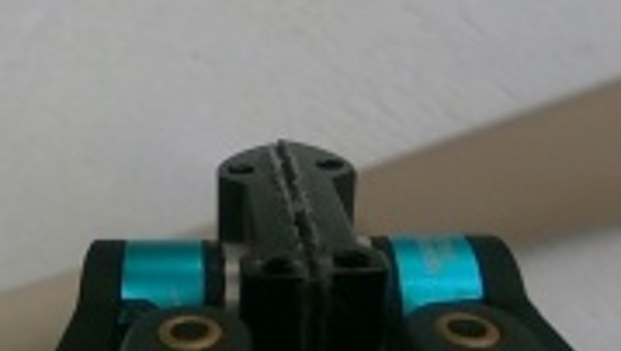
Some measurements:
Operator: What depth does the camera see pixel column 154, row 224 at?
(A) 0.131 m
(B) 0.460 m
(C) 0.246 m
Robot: A
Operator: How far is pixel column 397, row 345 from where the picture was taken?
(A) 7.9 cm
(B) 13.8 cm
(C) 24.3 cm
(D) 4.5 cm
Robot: A
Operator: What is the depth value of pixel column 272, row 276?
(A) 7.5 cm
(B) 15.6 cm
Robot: A
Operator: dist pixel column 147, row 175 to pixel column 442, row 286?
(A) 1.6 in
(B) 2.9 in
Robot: B
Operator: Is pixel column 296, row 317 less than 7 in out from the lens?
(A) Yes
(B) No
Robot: A
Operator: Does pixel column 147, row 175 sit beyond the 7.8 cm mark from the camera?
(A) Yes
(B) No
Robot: A
